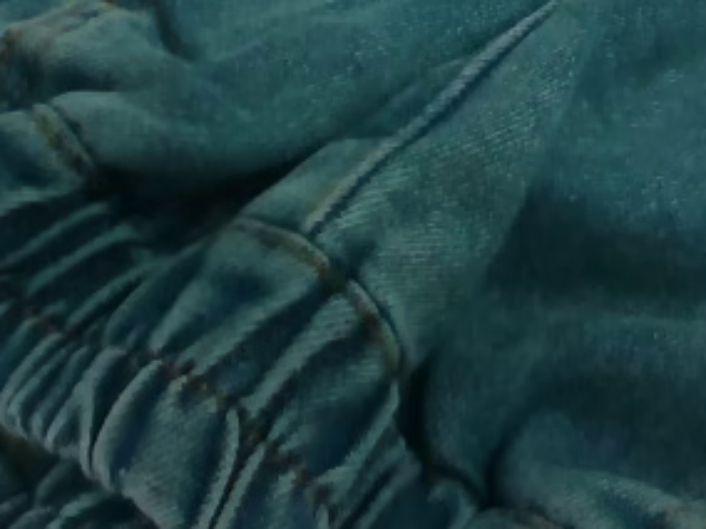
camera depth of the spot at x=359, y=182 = 9.0in
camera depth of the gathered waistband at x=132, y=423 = 8.0in
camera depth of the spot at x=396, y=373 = 8.5in
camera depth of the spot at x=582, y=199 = 9.8in
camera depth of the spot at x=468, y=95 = 9.7in
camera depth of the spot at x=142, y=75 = 9.3in
